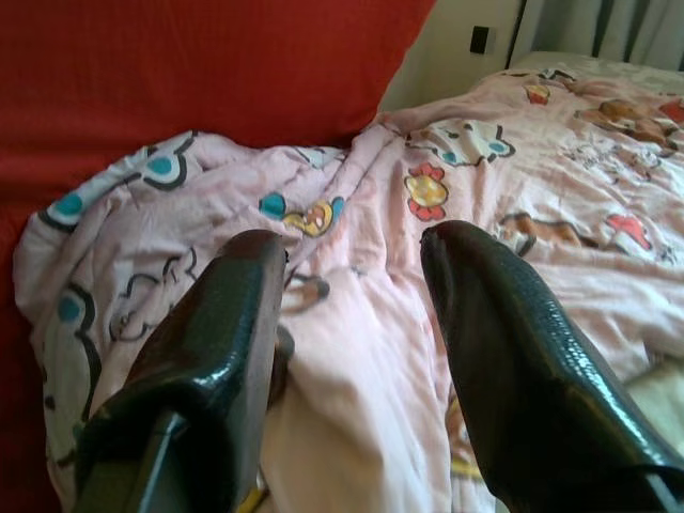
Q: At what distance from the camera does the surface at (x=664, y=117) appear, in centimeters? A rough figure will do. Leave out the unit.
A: 85
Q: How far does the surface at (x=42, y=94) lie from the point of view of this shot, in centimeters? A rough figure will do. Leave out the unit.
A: 36
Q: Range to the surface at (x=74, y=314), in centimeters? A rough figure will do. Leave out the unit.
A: 42
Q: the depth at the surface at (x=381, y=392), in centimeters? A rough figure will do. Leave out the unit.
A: 29
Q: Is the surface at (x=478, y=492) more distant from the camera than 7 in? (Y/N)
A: Y
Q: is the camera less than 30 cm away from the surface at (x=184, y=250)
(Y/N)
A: N
